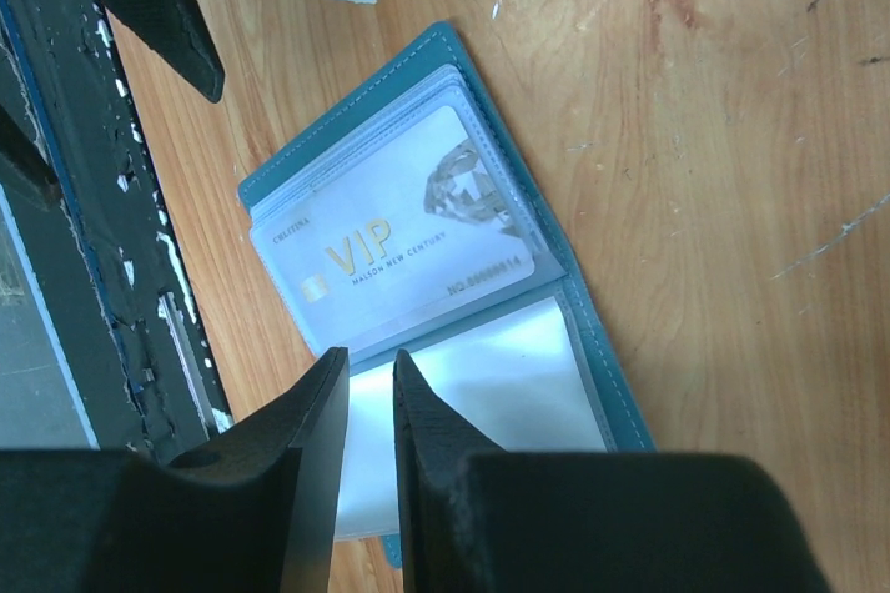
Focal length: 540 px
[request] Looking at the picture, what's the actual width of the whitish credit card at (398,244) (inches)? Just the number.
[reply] 2.1
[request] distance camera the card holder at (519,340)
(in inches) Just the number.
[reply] 6.4
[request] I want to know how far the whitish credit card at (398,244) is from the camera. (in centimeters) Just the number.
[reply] 17.0
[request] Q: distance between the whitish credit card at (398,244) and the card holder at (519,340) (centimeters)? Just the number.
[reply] 4.7
